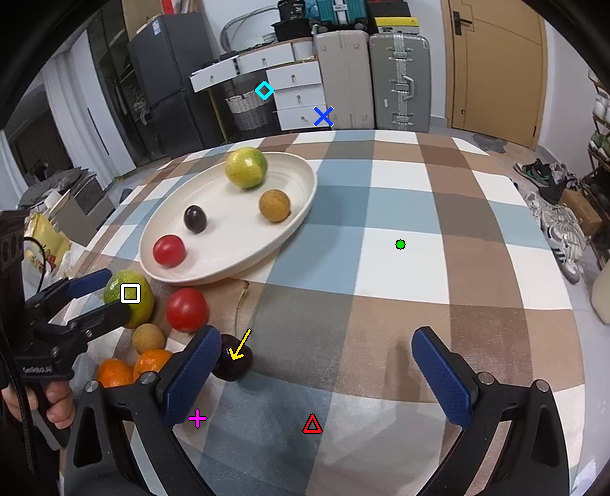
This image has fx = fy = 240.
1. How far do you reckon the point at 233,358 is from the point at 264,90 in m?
~1.764 meters
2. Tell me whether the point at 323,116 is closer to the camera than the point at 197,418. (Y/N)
N
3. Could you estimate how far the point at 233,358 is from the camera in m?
The camera is 0.112 meters from the point at 233,358.
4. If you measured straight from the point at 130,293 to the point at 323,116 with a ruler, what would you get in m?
Around 1.527 meters.
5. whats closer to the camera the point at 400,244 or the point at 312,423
The closer one is the point at 312,423.
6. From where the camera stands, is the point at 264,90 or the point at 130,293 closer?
It looks like the point at 130,293 is nearer.
